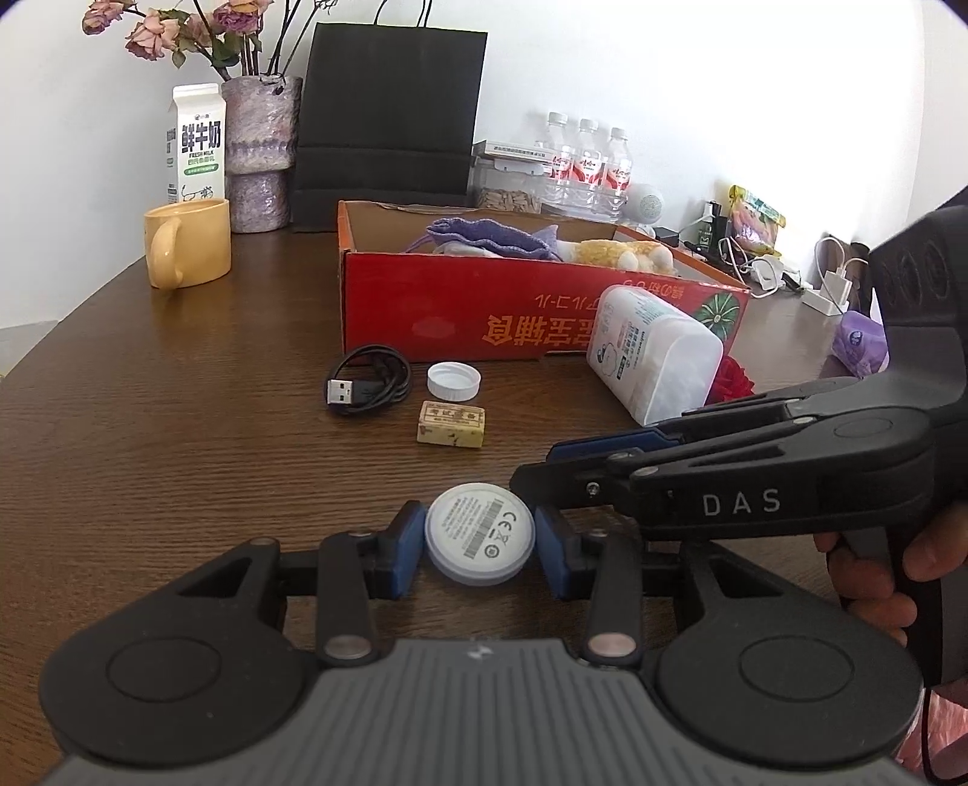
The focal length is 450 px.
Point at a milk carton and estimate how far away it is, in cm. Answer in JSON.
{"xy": [196, 115], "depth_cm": 41.0}
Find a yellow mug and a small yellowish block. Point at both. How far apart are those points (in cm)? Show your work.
Yellow mug: pixel (186, 236), depth: about 33.9 cm
Small yellowish block: pixel (445, 424), depth: about 21.3 cm
Gap across the image: about 31.0 cm
Depth gap = 33.9 - 21.3 = 12.6 cm
Distance = sqrt(gap across the image^2 + depth gap^2) = sqrt(31.0^2 + 12.6^2) = 33.5 cm
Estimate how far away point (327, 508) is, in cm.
17.4
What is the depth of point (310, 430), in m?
0.215
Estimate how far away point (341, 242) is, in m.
0.246
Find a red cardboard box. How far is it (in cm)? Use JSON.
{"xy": [435, 306], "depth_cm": 26.1}
